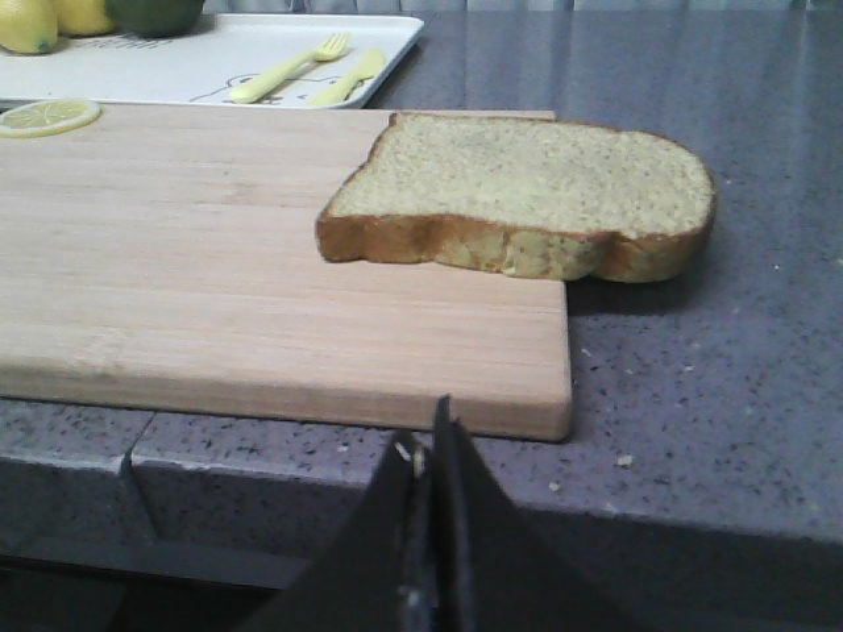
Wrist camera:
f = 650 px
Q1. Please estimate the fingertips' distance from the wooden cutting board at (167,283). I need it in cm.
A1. 15.6 cm

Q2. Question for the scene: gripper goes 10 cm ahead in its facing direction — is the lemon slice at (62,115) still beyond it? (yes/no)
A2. Yes

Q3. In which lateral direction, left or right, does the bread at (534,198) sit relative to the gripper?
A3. Right

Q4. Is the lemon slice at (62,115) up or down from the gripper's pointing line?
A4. Up

